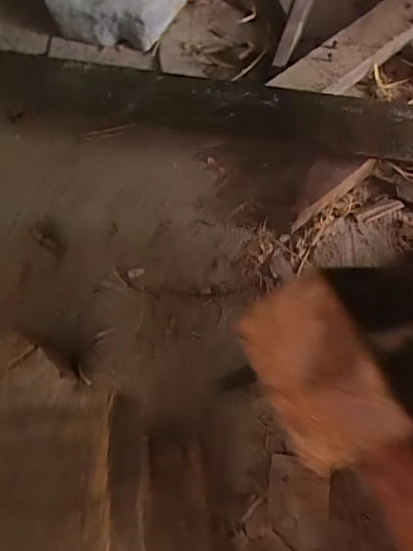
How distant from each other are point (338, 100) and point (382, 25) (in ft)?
0.613

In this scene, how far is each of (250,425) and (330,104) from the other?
360 mm

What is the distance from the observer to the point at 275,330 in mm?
146

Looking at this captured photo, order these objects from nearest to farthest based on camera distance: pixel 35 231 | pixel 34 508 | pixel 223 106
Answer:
pixel 34 508
pixel 223 106
pixel 35 231

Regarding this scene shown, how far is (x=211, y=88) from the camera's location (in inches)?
21.15

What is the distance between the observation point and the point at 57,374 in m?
0.478

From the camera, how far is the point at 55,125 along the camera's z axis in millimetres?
634

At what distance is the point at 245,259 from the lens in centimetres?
56.3

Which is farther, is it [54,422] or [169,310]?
[169,310]

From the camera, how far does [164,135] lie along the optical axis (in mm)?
577

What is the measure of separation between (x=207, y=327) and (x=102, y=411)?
0.401 meters

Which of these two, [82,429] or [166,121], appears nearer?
[82,429]

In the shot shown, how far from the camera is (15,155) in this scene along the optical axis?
665mm

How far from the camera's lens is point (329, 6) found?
68.4cm

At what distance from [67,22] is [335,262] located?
502mm

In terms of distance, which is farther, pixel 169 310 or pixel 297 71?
pixel 297 71

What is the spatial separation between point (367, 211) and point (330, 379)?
475 mm

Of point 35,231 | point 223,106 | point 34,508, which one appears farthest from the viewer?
point 35,231

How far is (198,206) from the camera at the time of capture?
585mm

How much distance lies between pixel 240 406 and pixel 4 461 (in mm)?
387

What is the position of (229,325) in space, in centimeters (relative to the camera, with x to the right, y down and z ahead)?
(2.6, 5.7, 53.4)

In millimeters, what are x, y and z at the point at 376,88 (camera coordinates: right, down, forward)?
(232, -255, 630)

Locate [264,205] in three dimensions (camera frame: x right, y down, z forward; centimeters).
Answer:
(7.1, -8.6, 57.4)
